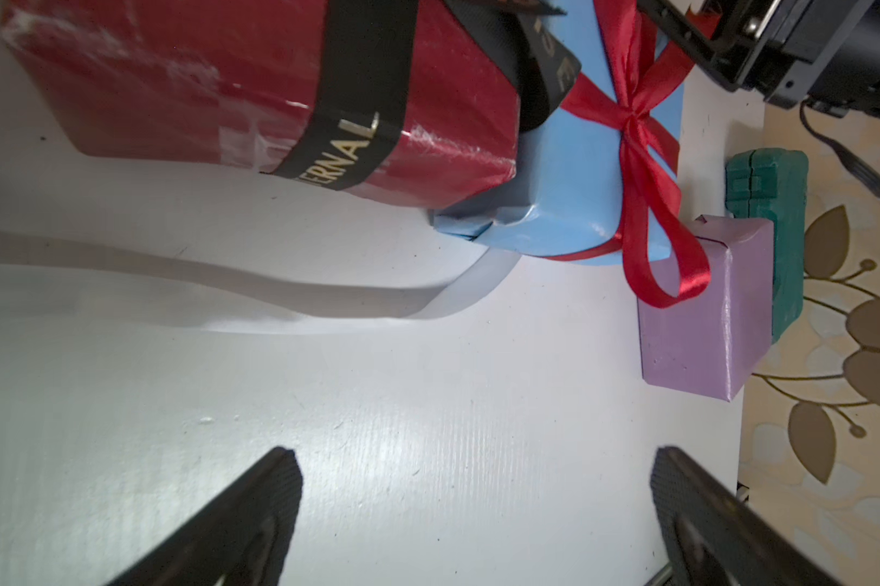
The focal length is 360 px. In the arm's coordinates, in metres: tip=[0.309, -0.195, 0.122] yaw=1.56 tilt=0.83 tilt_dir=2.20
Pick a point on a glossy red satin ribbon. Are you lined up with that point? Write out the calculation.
Glossy red satin ribbon: pixel (646, 79)
Going straight down, the gripper lands at: (331, 371)
Gap right in the picture ≈ 0.127 m
Gap up in the picture ≈ 0.135 m
Picture right, in the arm's axes = (cos(yaw), sin(yaw)) = (cos(1.56), sin(1.56)) = (0.011, 1.000)
Picture up, in the arm's axes = (-sin(yaw), cos(yaw)) = (-1.000, 0.011)
Move = gap right × picture right + gap up × picture up = 0.127 × (0.011, 1.000) + 0.135 × (-1.000, 0.011) = (-0.134, 0.128) m
New position = tip + move = (0.309, -0.195) + (-0.134, 0.128) = (0.175, -0.067) m
Distance to move = √((-0.134)² + 0.128²) = 0.185 m
Lined up (within 0.02 m)? 0.185 ≥ 0.02, so no
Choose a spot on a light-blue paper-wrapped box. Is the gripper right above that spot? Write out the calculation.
Light-blue paper-wrapped box: pixel (555, 212)
Going straight down, the gripper lands at: (331, 371)
Gap right in the picture ≈ 0.063 m
Gap up in the picture ≈ 0.069 m
Picture right, in the arm's axes = (cos(yaw), sin(yaw)) = (cos(1.56), sin(1.56)) = (0.011, 1.000)
Picture up, in the arm's axes = (-sin(yaw), cos(yaw)) = (-1.000, 0.011)
Move = gap right × picture right + gap up × picture up = 0.063 × (0.011, 1.000) + 0.069 × (-1.000, 0.011) = (-0.068, 0.064) m
New position = tip + move = (0.309, -0.195) + (-0.068, 0.064) = (0.241, -0.131) m
Distance to move = √((-0.068)² + 0.064²) = 0.093 m
Lined up (within 0.02 m)? 0.093 ≥ 0.02, so no
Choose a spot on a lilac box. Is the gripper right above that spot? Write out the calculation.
Lilac box: pixel (703, 338)
Going straight down, the gripper lands at: (331, 371)
Gap right in the picture ≈ 0.292 m
Gap up in the picture ≈ -0.017 m (measured in the arm's xy plane; from this camera angle, the point appears above the landing spot)
Picture right, in the arm's axes = (cos(yaw), sin(yaw)) = (cos(1.56), sin(1.56)) = (0.011, 1.000)
Picture up, in the arm's axes = (-sin(yaw), cos(yaw)) = (-1.000, 0.011)
Move = gap right × picture right + gap up × picture up = 0.292 × (0.011, 1.000) + (-0.017) × (-1.000, 0.011) = (0.020, 0.292) m
New position = tip + move = (0.309, -0.195) + (0.020, 0.292) = (0.329, 0.097) m
Distance to move = √(0.020² + 0.292²) = 0.293 m
Lined up (within 0.02 m)? 0.293 ≥ 0.02, so no
